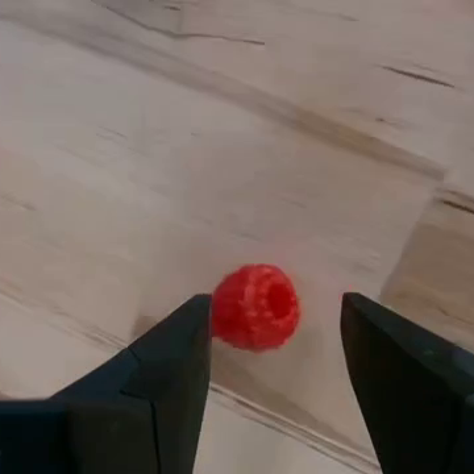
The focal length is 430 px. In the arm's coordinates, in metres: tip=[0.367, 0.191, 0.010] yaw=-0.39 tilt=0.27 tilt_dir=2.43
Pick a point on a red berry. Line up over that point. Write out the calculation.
Red berry: at (254, 296)
Spot straight below the gripper: (290, 297)
Offset right in the image ≈ -0.008 m
Offset up in the image ≈ 0.002 m
Image right, in the arm's axes = (cos(yaw), sin(yaw)) = (cos(-0.39), sin(-0.39)) = (0.925, -0.380)
Image up, in the arm's axes = (-sin(yaw), cos(yaw)) = (0.380, 0.925)
Move = offset right * image right + offset up * image up = -0.008 * (0.925, -0.380) + 0.002 * (0.380, 0.925) = (-0.007, 0.005) m
Goal = tip + move = (0.367, 0.191) + (-0.007, 0.005) = (0.360, 0.196) m
Length of the move = sqrt((-0.007)^2 + 0.005^2) = 0.009 m
Lined up to begin with (within 0.02 m)? 0.009 < 0.02, so yes
